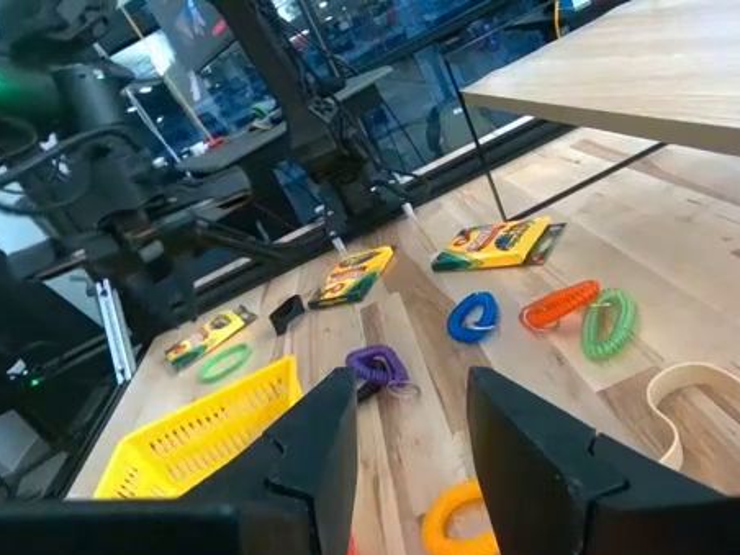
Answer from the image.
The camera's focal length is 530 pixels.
For a vector drawn from the green coil at <598, 349> to the purple coil at <377, 365> in image coordinates, does its horizontal component point left or right? Left
If a tool sweeps the purple coil at <377, 365> leftward in the camera image, does the purple coil at <377, 365> get closer to the green coil at <598, 349>? No
To keep clear of the orange coil at <573, 297>, which way should the gripper head, left or right, from the camera's view? Left
